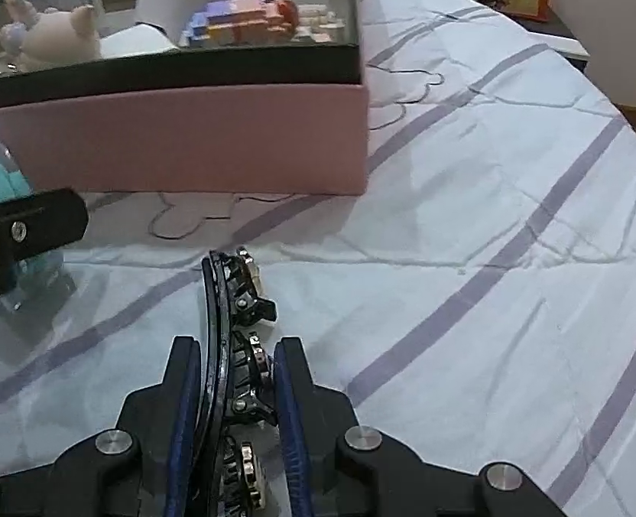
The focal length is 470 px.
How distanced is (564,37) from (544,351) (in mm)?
1118

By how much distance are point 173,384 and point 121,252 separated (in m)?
0.08

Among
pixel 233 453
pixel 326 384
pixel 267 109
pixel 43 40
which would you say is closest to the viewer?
pixel 233 453

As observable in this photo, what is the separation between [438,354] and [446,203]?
0.198 ft

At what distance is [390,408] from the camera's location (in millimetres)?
118

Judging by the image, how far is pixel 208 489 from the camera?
0.09 metres

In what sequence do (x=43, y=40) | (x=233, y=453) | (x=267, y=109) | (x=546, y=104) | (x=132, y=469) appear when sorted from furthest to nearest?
(x=546, y=104), (x=43, y=40), (x=267, y=109), (x=233, y=453), (x=132, y=469)

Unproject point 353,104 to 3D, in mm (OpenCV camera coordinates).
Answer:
(12, -48, 143)

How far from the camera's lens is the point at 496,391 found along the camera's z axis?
0.393ft

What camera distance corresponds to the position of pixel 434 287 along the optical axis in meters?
0.14

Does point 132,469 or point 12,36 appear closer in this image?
point 132,469

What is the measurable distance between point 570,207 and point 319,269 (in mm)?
101

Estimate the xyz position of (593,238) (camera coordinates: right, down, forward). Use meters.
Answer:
(0.103, -0.006, 0.153)

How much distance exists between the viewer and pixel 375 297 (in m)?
0.14

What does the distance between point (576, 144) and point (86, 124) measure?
0.20 m

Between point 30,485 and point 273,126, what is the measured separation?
12.6 cm

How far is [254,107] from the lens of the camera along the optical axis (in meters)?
0.15

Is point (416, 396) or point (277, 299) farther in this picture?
point (277, 299)

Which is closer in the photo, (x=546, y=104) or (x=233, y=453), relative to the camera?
(x=233, y=453)

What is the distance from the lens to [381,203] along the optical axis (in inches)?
6.53

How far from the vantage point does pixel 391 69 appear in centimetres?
22.6

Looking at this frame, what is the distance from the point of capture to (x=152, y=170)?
0.17m

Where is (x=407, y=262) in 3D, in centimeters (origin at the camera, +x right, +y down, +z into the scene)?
(2.9, 0.1, 14.9)
